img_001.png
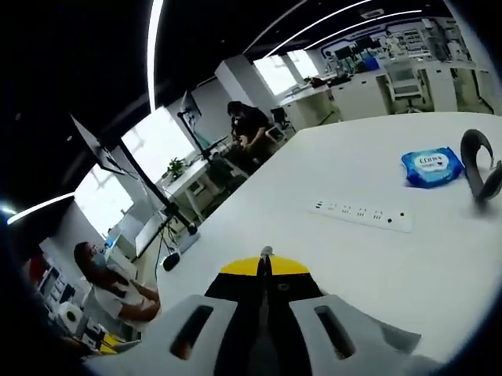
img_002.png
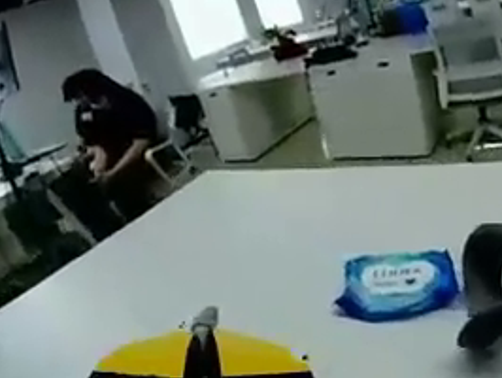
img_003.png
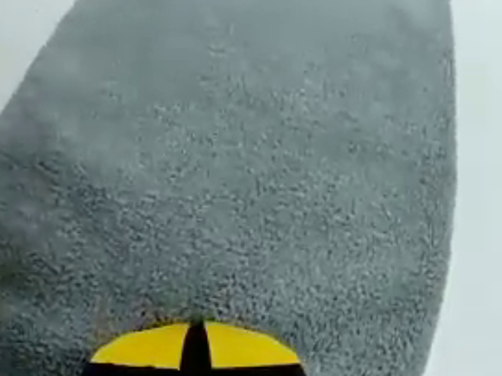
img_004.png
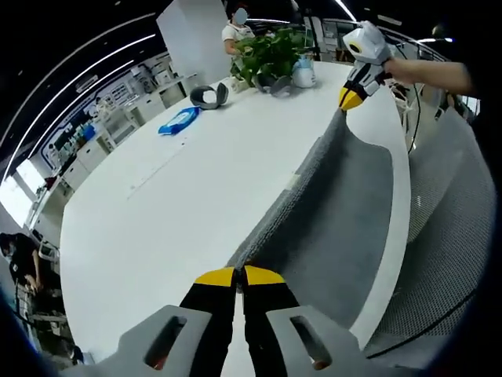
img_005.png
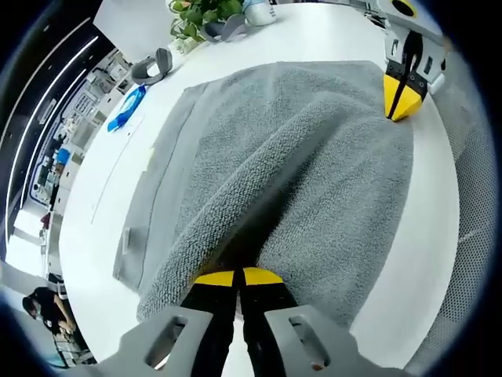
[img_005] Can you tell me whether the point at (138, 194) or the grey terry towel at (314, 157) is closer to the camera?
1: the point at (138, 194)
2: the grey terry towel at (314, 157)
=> 2
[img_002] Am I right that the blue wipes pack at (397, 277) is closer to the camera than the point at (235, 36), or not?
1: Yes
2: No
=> 1
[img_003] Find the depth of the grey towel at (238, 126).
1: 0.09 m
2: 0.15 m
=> 2
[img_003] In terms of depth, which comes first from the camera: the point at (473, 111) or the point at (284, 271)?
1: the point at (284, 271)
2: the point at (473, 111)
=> 1
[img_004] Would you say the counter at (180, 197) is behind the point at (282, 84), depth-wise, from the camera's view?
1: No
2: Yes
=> 1
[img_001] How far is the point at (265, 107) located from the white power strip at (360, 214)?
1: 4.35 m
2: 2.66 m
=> 1
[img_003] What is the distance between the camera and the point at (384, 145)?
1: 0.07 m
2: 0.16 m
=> 2
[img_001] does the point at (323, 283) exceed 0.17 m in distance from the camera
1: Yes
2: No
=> 1
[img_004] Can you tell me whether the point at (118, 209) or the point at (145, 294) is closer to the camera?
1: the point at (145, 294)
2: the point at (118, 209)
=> 1
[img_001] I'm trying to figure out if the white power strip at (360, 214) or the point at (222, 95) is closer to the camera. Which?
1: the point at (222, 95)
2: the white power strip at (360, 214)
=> 2
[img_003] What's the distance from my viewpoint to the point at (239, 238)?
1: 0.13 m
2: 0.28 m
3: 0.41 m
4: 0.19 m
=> 1
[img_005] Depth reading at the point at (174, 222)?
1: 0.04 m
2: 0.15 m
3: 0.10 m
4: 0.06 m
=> 2
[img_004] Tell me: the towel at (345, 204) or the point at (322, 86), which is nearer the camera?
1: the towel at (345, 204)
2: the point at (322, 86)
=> 1
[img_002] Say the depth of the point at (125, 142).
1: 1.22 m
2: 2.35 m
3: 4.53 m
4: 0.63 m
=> 2
